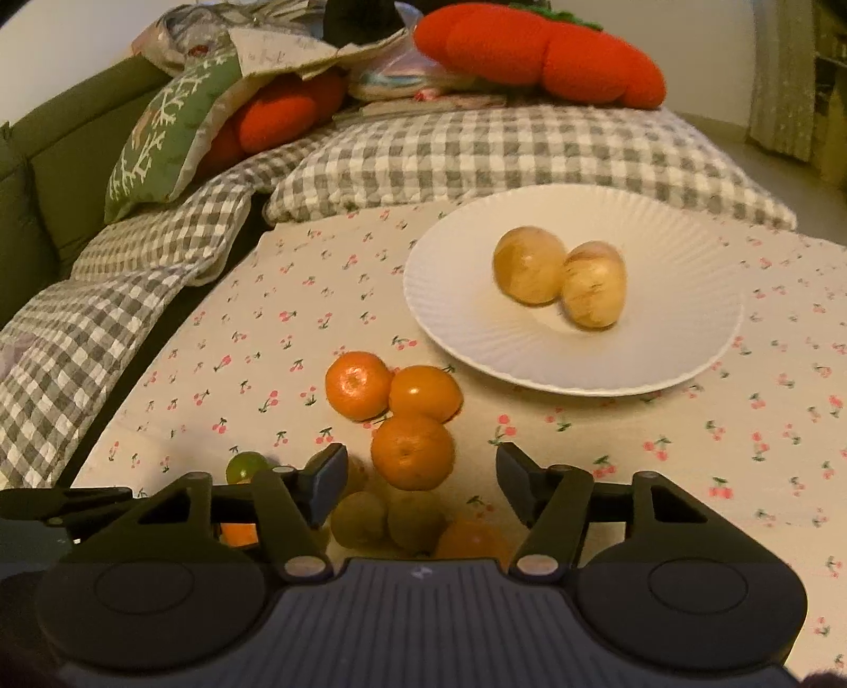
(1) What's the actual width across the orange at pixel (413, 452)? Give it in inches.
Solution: Best guess: 1.5 inches.
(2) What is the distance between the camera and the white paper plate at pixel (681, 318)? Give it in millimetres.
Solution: It's 186 millimetres away.
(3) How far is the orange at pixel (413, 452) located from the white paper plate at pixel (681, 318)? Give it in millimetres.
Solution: approx 163 millimetres
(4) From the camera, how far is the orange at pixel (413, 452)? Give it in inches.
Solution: I'd estimate 6.6 inches.
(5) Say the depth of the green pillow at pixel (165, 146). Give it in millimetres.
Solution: 386 millimetres or so.
